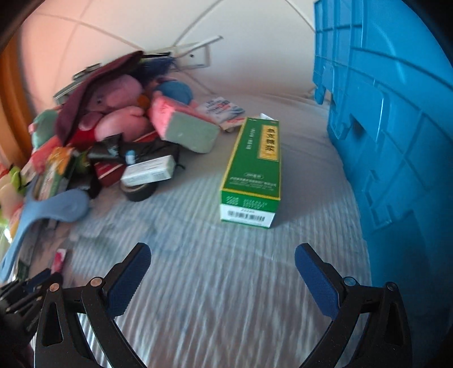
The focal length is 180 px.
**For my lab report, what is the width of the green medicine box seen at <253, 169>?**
2.1 inches

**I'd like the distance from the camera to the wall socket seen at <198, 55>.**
15.2 inches

